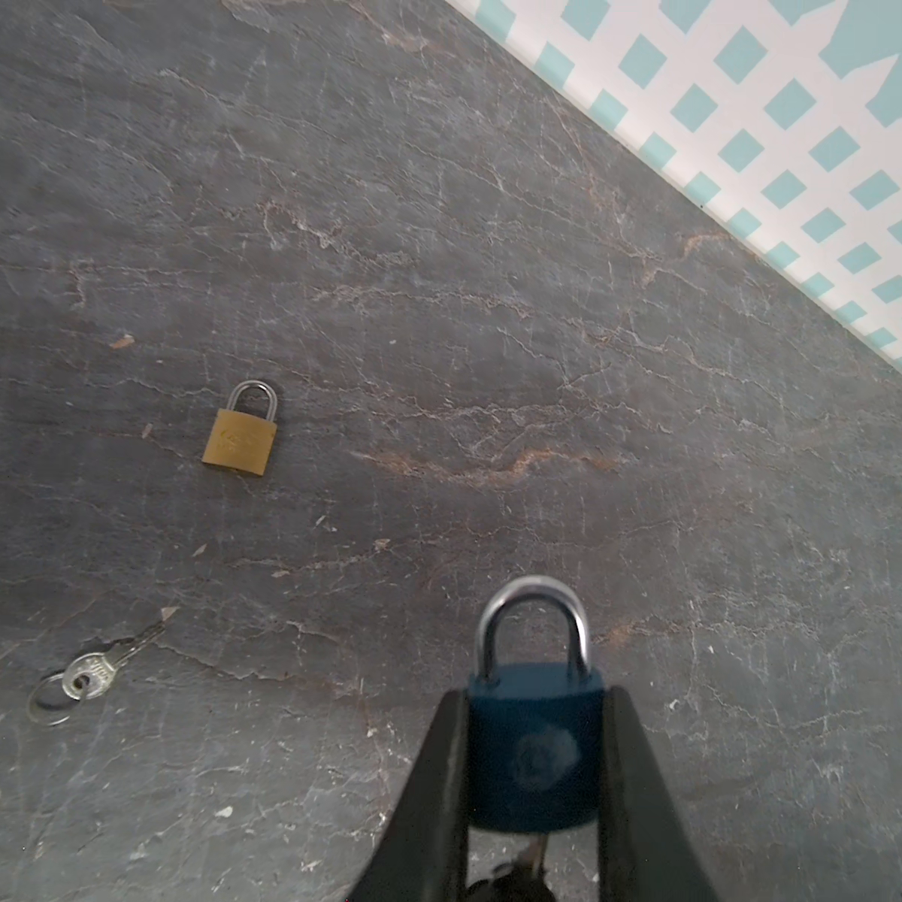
If this photo were rotated a quarter turn clockwise, which part would the steel shackle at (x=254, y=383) end up in, top or bottom? Top.
To approach the steel shackle, should a gripper at the image's centre head left or right in the picture? Left.
